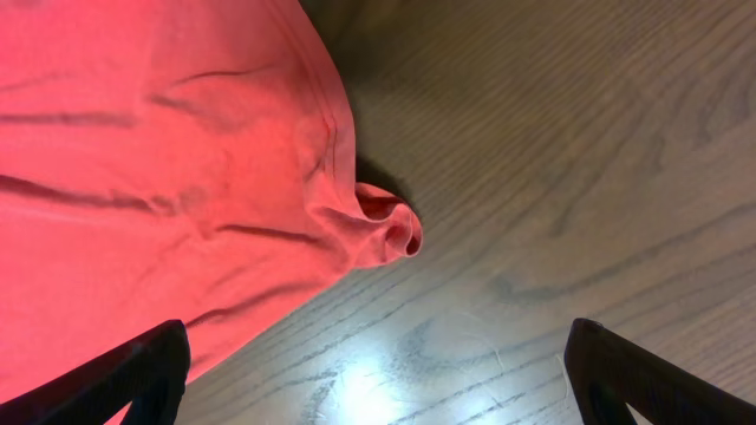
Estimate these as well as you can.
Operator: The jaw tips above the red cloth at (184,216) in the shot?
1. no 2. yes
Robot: 1. no
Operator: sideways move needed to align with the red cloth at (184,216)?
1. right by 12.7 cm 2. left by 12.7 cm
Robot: 2. left by 12.7 cm
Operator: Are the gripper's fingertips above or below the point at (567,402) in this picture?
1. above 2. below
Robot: 1. above
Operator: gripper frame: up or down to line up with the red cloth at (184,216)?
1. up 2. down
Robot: 2. down
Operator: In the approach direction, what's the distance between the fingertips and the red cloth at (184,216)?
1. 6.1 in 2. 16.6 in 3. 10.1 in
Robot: 1. 6.1 in
